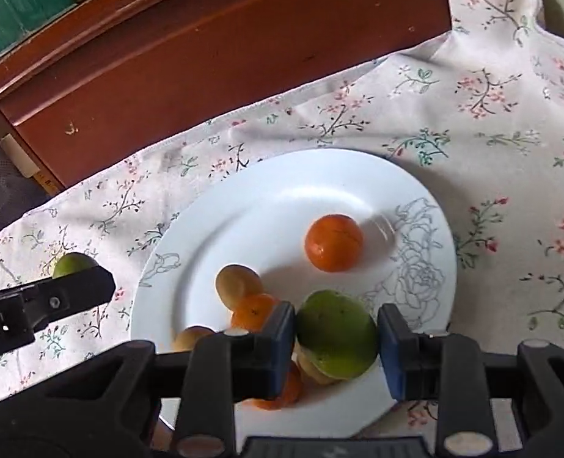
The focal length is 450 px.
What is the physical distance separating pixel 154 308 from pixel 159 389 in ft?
0.674

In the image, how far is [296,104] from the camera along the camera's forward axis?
0.378 metres

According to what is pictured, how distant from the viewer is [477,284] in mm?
218

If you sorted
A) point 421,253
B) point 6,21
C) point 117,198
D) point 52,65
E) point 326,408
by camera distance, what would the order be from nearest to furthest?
point 326,408
point 421,253
point 6,21
point 52,65
point 117,198

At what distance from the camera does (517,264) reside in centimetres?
21.5

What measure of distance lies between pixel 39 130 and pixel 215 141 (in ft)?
0.592

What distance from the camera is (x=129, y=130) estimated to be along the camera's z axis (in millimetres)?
398

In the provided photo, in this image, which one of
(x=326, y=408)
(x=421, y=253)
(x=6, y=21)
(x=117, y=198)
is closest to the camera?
(x=326, y=408)

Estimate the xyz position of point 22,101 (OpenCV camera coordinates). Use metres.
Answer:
(-0.243, -0.113, 0.360)

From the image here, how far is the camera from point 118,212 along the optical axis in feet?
1.296

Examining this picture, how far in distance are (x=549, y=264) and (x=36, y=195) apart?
26.14 inches

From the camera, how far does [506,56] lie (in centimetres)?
29.2

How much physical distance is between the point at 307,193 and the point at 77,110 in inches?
9.11

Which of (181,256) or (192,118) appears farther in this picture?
(192,118)

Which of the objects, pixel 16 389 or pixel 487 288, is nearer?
pixel 487 288

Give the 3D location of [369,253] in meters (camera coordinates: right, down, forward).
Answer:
(0.049, 0.014, 0.255)

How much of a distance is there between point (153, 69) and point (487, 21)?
26.3cm

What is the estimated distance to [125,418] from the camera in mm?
68

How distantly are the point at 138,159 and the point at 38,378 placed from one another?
21.8cm

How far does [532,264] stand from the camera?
0.211 meters

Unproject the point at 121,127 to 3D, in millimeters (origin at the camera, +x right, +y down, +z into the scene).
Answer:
(-150, -91, 394)

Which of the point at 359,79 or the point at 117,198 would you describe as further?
the point at 117,198

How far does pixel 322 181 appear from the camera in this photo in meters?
0.298
